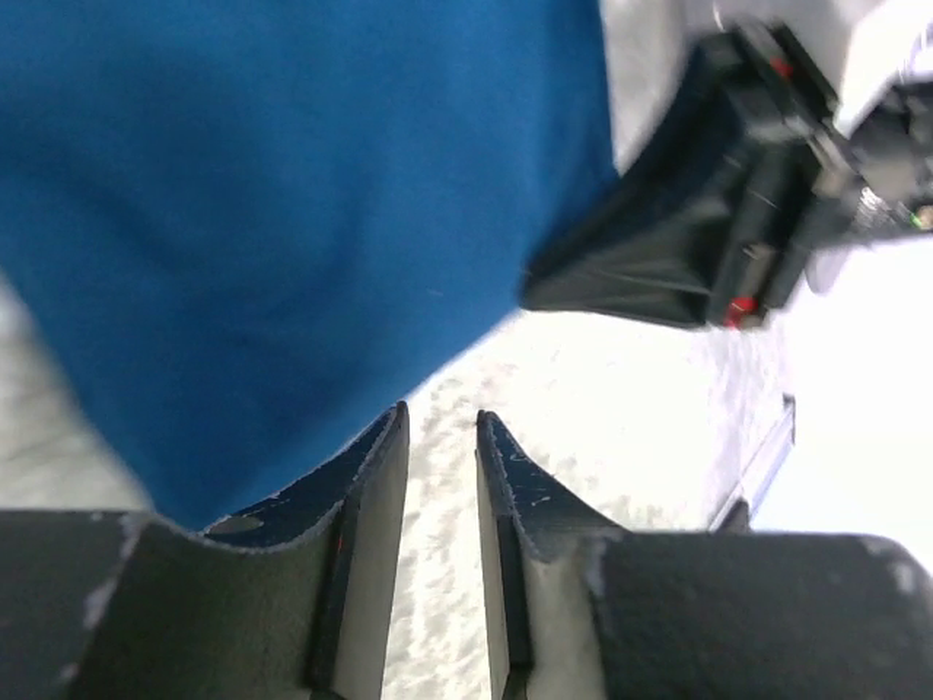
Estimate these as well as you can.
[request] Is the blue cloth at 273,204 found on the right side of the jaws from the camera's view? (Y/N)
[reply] N
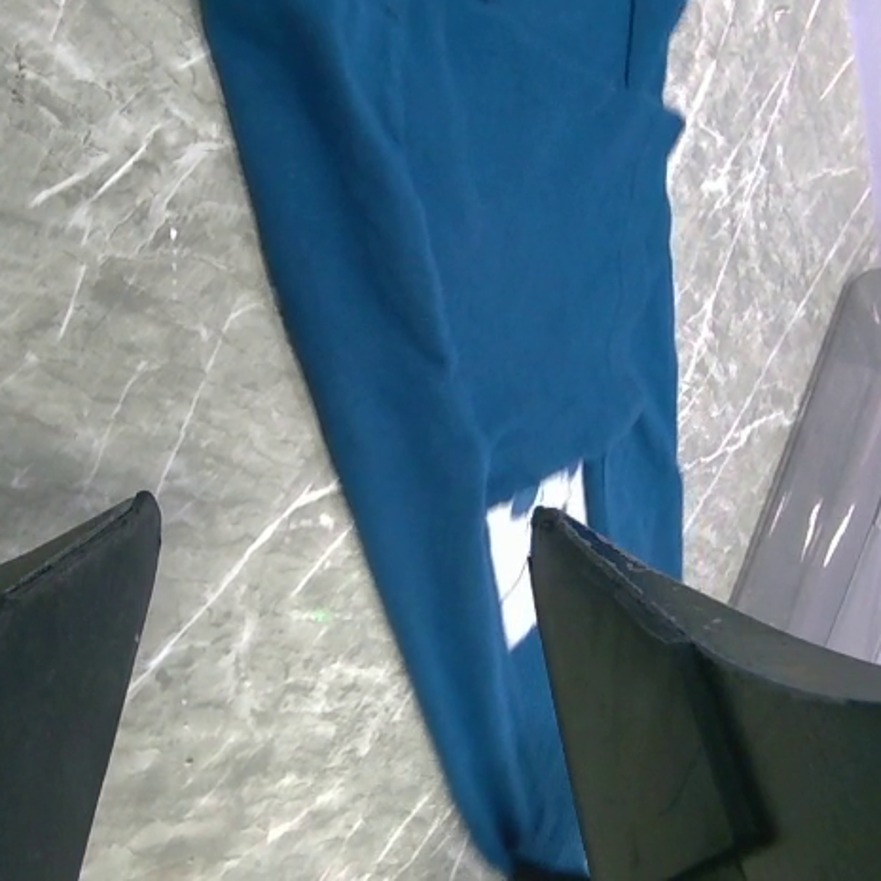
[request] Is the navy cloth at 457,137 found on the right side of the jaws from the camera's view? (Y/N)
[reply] Y
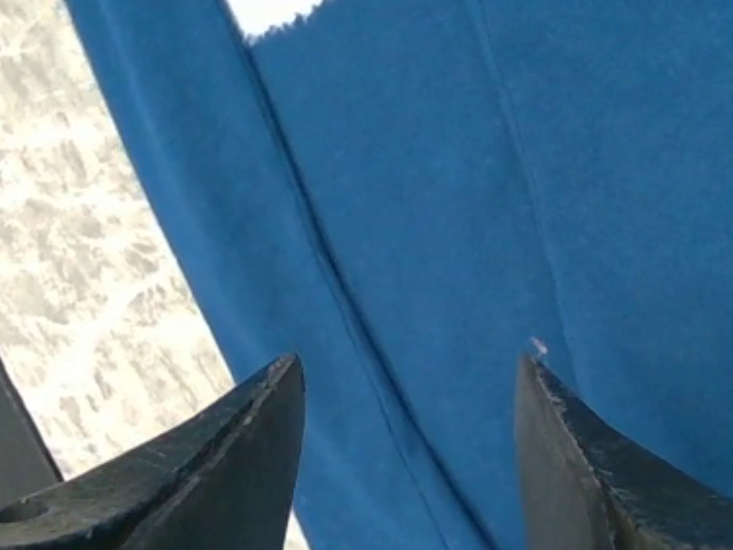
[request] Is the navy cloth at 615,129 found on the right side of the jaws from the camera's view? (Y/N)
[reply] Y
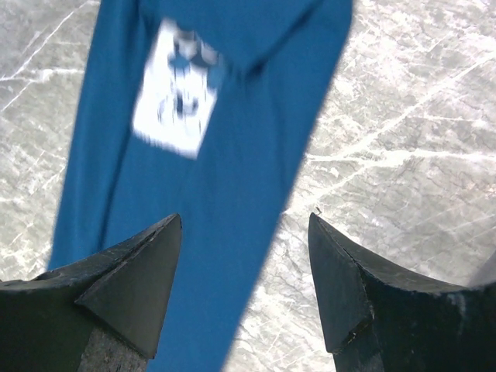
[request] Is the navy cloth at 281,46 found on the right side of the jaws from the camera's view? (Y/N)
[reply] Y
